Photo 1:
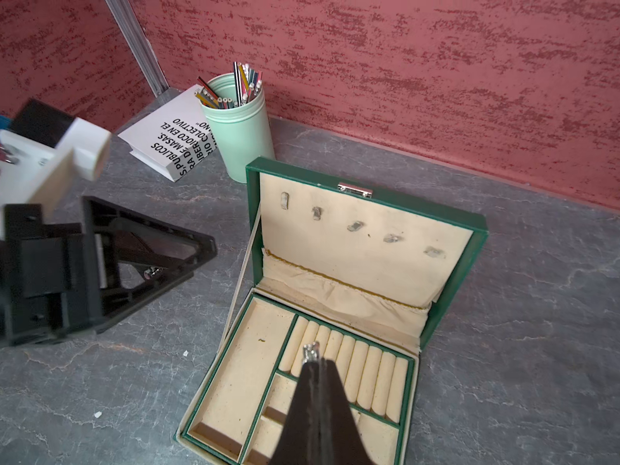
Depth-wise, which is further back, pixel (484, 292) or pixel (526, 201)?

pixel (526, 201)

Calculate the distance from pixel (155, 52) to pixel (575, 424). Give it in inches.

41.8 inches

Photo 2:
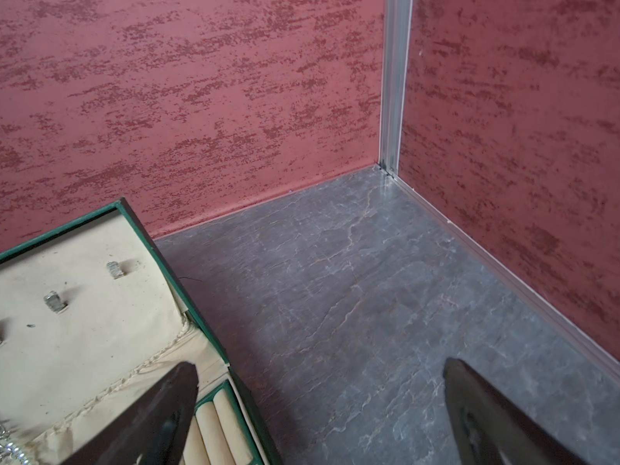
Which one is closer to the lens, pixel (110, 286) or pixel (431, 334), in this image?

pixel (110, 286)

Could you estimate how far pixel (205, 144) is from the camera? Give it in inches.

18.3 inches

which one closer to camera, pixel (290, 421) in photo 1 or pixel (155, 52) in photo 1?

pixel (290, 421) in photo 1

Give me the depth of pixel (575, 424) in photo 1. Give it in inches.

12.4 inches

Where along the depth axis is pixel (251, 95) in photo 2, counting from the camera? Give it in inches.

17.6 inches

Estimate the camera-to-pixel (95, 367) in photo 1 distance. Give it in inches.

14.6 inches

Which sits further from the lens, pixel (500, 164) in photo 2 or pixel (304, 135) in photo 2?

pixel (304, 135) in photo 2

